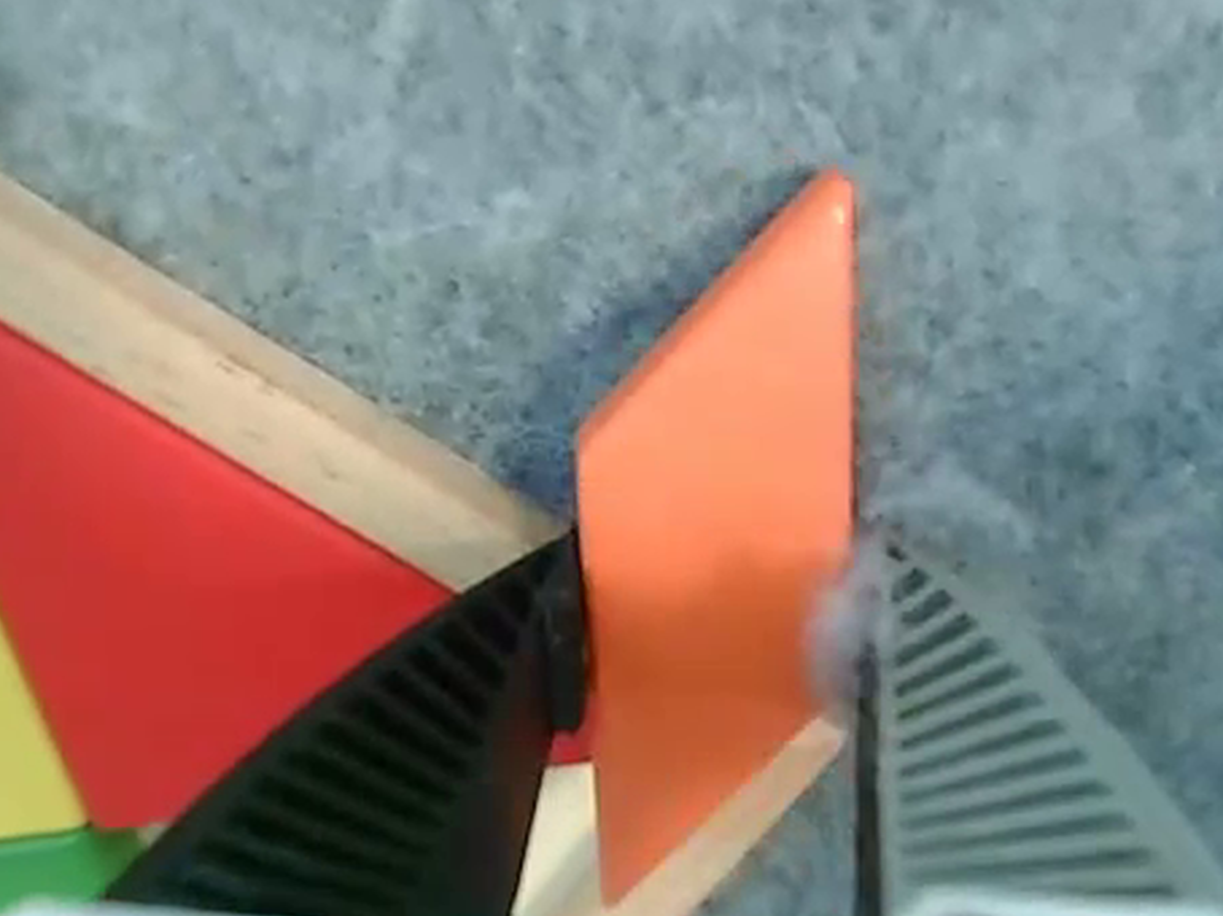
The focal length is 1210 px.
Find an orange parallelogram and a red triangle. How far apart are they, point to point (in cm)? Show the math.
Orange parallelogram: pixel (715, 491), depth ≈ 11.2 cm
Red triangle: pixel (176, 599), depth ≈ 12.2 cm
Difference across the image ≈ 5.4 cm
Depth difference = 12.2 - 11.2 = 1.0 cm
Straight-line distance = sqrt(difference across the image^2 + depth difference^2) = sqrt(5.4^2 + 1.0^2) = 5.5 cm
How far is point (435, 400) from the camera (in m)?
0.12
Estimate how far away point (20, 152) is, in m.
0.12
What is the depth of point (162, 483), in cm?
11.6
